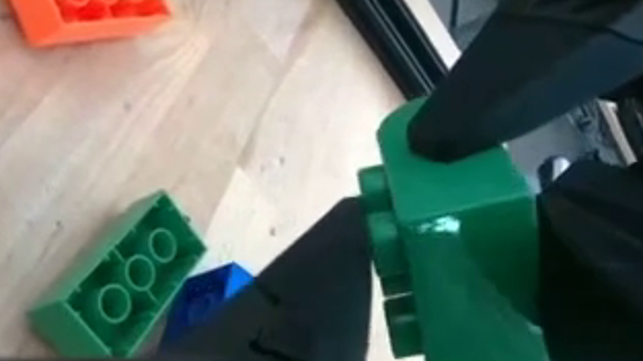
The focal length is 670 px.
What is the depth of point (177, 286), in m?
0.253
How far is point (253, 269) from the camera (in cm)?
32.6
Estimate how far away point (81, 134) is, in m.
0.265
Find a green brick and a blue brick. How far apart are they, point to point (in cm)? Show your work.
Green brick: at (95, 316), depth ≈ 22.0 cm
Blue brick: at (208, 288), depth ≈ 26.8 cm
Offset in the image plane ≈ 2.5 cm
Depth offset = 26.8 − 22.0 = 4.8 cm
Total distance = √(offset in the image plane² + depth offset²) = √(2.5² + 4.8²) = 5.4 cm
